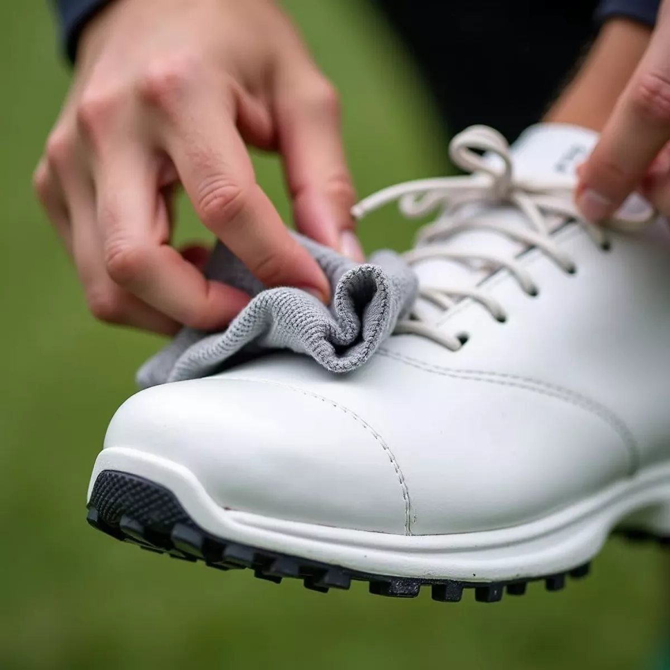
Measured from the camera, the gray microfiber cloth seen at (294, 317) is 44 centimetres away.
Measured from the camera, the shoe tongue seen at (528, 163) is 55 centimetres away.
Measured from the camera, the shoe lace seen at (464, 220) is 54 centimetres away.
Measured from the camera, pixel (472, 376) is 48 centimetres away.
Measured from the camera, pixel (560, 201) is 53 centimetres away.
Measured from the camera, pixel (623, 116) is 47 centimetres away.
